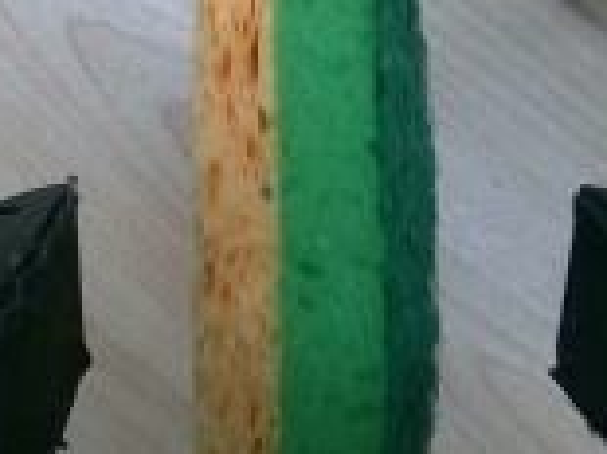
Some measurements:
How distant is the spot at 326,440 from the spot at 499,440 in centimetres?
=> 11.0
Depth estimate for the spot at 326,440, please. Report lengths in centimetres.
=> 9.2
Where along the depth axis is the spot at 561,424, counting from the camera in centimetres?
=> 19.3
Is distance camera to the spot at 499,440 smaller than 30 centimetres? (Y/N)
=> Y
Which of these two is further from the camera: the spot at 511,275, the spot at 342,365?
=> spot at 511,275
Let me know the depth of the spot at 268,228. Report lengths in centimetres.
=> 9.0
